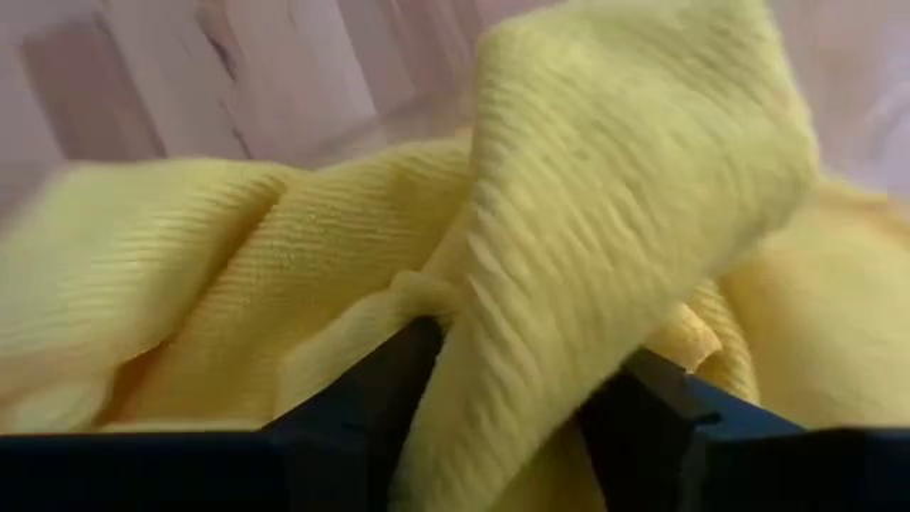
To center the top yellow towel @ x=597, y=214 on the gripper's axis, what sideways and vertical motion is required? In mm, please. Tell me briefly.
10 millimeters to the right and 37 millimeters up.
